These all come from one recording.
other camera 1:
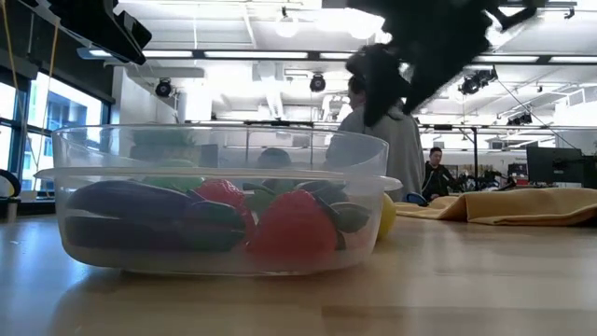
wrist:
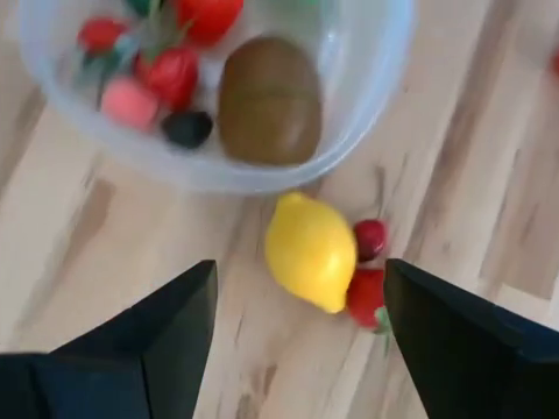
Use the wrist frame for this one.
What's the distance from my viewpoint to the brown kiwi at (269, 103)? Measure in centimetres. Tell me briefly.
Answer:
About 16.4 centimetres from the camera.
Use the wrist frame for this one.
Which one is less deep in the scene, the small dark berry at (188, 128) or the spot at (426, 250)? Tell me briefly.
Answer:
Closer: the small dark berry at (188, 128)
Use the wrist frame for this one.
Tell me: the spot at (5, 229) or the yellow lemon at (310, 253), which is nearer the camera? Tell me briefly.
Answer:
The yellow lemon at (310, 253), it seems.
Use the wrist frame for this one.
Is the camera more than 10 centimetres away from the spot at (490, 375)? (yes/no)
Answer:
no
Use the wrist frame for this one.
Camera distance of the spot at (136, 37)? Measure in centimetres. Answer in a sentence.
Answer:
The camera is 18.5 centimetres from the spot at (136, 37).
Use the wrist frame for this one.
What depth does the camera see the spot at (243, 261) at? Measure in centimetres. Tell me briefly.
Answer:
20.7 centimetres from the camera.
